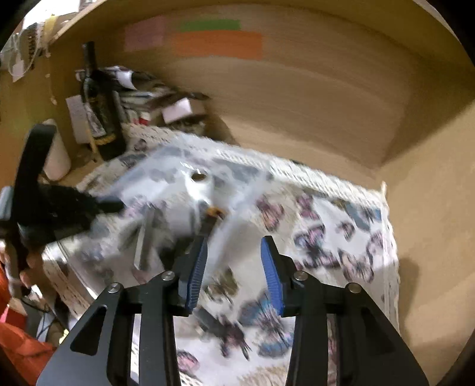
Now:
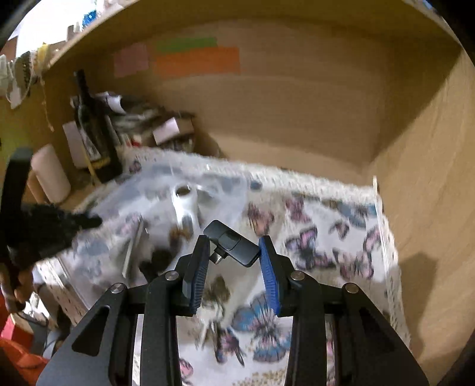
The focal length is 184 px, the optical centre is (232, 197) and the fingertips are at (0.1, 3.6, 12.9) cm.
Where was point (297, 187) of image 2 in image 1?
[308, 183]
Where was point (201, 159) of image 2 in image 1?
[212, 144]
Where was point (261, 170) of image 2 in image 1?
[273, 161]
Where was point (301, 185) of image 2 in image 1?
[312, 181]
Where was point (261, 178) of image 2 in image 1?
[274, 170]
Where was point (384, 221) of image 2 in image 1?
[388, 228]
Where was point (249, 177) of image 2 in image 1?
[261, 167]
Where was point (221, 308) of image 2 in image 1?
[228, 302]
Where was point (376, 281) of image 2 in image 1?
[375, 285]
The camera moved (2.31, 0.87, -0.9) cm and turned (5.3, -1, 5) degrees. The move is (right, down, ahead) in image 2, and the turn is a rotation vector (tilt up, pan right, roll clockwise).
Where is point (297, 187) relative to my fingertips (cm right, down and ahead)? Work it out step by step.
In image 1: (308, 183)
Lens distortion: too large to triangulate
Depth: about 33.5 cm
Right of the camera: about 12.3 cm
Down from the camera: about -1.8 cm
Offset = (right, down, depth) - fingertips = (12.3, -1.8, 33.5) - (0.1, 3.6, 12.9) = (12.2, -5.4, 20.6) cm
Is that point where the fingertips would close? no
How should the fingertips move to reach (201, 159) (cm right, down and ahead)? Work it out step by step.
In image 1: (212, 144)
Lens distortion: small
Without the rotation = (212, 144) rotated by (-5.3, 1, -5) degrees = (212, 164)
Disparity in x = 212 - 201 = 11 px
Pixels from centre = 212 - 232 = -20 px
Depth = (focal length * move right - pixels from centre * move ahead) / disparity = (184 * 2.31 - (-20) * (-0.9)) / 11 = (425.04 - 18) / 11 = 407.04 / 11 = 37.0 cm
Right of the camera: about -6.5 cm
Down from the camera: about -7.8 cm
Offset = (right, down, depth) - fingertips = (-6.5, -7.8, 37.0) - (0.1, 3.6, 12.9) = (-6.6, -11.4, 24.1) cm
Is that point where the fingertips would close? no
